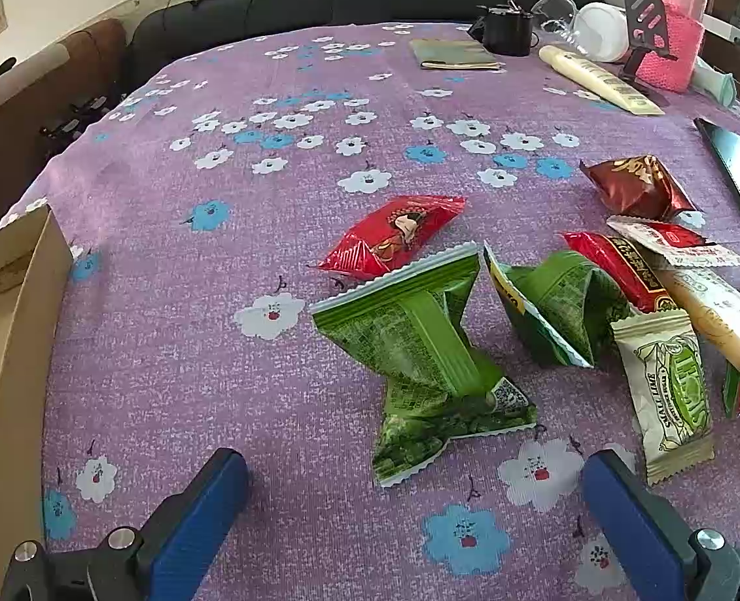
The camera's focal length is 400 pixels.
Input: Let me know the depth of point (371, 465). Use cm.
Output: 11.1 cm
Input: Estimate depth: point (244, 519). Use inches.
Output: 4.0 in
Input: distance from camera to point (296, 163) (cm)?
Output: 22.8 cm
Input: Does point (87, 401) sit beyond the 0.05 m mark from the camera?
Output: Yes
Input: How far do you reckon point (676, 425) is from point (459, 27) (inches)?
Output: 22.4 in
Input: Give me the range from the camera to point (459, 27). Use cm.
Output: 46.6 cm
